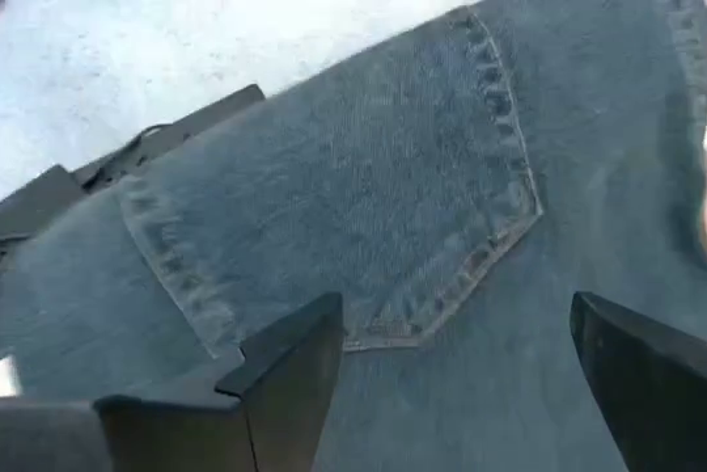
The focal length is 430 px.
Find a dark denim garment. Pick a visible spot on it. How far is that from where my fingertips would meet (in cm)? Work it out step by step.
Where the fingertips would meet: at (457, 314), depth ≈ 11.0 cm
Dark denim garment: at (464, 181), depth ≈ 17.0 cm
Forward = object depth - fingertip depth = 17.0 - 11.0 = 6.0 cm
Right of the fingertips ≈ 0.8 cm
Down from the fingertips ≈ -4.2 cm
Straight-line distance = √(forward² + right² + down²) = √(6.0² + 0.8² + (-4.2)²) = 7.4 cm
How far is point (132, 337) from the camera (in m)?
0.142
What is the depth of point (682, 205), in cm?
20.5
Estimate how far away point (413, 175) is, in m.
0.165
